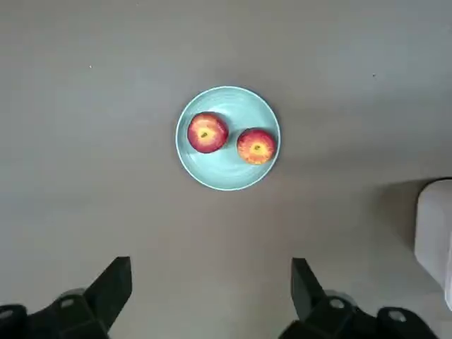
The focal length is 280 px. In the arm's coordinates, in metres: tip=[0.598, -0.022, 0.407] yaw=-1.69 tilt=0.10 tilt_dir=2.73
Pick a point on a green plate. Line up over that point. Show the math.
Green plate: pixel (220, 169)
Spot straight below the gripper: (232, 154)
Gap right in the picture ≈ -0.023 m
Gap up in the picture ≈ -0.031 m
Picture right, in the arm's axes = (cos(yaw), sin(yaw)) = (cos(-1.69), sin(-1.69)) = (-0.119, -0.993)
Picture up, in the arm's axes = (-sin(yaw), cos(yaw)) = (0.993, -0.119)
Move = gap right · picture right + gap up · picture up = -0.023 · (-0.119, -0.993) + (-0.031) · (0.993, -0.119) = (-0.028, 0.027) m
Goal = tip + move = (0.598, -0.022) + (-0.028, 0.027) = (0.570, 0.005) m
Length of the move = √((-0.028)² + 0.027²) = 0.039 m
Lined up already (within 0.02 m)? 0.039 ≥ 0.02, so no
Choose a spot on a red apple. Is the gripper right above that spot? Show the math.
Red apple: pixel (207, 132)
Spot straight below the gripper: (232, 154)
Gap right in the picture ≈ -0.041 m
Gap up in the picture ≈ 0.048 m
Picture right, in the arm's axes = (cos(yaw), sin(yaw)) = (cos(-1.69), sin(-1.69)) = (-0.119, -0.993)
Picture up, in the arm's axes = (-sin(yaw), cos(yaw)) = (0.993, -0.119)
Move = gap right · picture right + gap up · picture up = -0.041 · (-0.119, -0.993) + 0.048 · (0.993, -0.119) = (0.053, 0.035) m
Goal = tip + move = (0.598, -0.022) + (0.053, 0.035) = (0.651, 0.013) m
Length of the move = √(0.053² + 0.035²) = 0.064 m
Lined up (within 0.02 m)? 0.064 ≥ 0.02, so no
